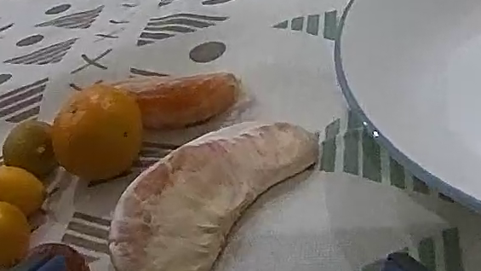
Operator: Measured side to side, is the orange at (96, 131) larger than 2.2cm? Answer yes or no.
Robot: Yes
